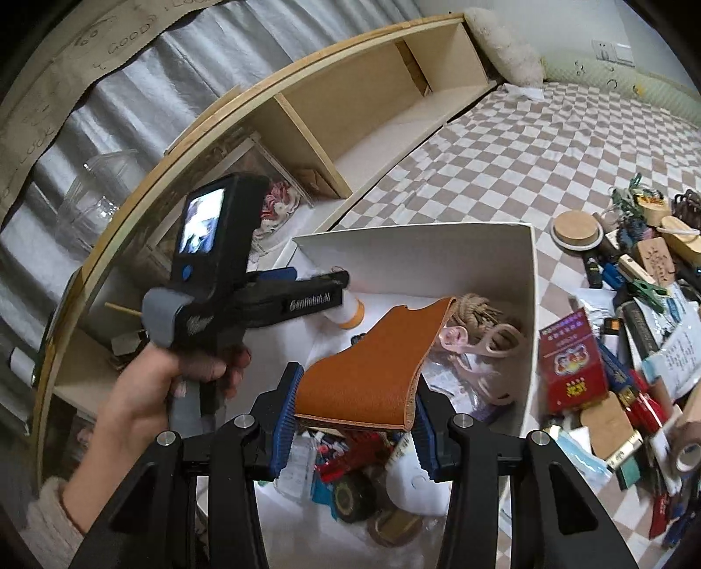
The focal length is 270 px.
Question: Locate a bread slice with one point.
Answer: not in the image

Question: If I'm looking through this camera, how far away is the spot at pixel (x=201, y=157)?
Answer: around 39.6 cm

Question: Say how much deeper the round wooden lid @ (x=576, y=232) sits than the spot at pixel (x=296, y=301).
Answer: around 7.6 cm

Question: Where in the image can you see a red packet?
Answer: (x=572, y=368)

